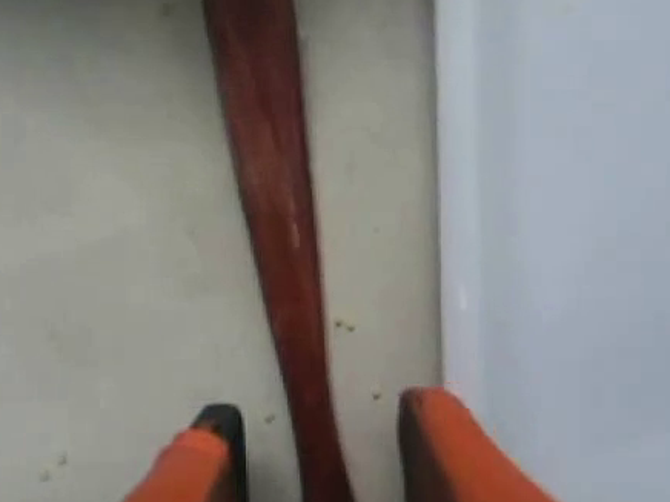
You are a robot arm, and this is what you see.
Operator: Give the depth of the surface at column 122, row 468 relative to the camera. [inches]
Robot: 5.3
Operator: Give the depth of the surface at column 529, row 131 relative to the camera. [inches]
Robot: 5.2
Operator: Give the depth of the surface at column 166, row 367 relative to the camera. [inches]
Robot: 5.3
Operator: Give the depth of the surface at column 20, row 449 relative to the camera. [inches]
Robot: 5.3
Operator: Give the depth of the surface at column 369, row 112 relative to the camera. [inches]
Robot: 5.1
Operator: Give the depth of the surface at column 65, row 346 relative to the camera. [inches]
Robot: 5.2
